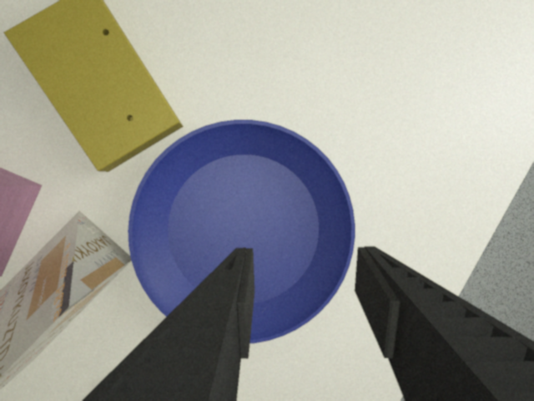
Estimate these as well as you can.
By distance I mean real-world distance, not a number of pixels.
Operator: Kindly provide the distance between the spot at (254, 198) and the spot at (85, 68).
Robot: around 135 mm
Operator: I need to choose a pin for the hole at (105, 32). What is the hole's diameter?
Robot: around 4 mm
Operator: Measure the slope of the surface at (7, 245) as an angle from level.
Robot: around 90°
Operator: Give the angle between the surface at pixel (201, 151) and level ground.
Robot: around 37°
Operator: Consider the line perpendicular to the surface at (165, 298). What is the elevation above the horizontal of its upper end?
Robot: around 45°
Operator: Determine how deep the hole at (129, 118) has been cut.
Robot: around 6 mm
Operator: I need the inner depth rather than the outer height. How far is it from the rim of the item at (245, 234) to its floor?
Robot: around 16 mm
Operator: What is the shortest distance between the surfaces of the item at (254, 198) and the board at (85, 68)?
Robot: around 9 mm
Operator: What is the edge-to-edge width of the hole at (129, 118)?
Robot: around 4 mm
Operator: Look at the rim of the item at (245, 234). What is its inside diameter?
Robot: around 147 mm
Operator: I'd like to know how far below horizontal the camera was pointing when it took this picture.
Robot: around 83°
